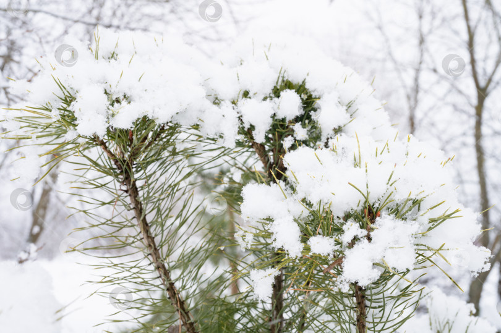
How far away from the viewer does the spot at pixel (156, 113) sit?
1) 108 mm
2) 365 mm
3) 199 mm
2) 365 mm
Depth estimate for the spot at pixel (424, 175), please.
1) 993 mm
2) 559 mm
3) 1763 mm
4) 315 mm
4) 315 mm
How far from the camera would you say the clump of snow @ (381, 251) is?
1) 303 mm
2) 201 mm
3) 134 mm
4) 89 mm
1) 303 mm
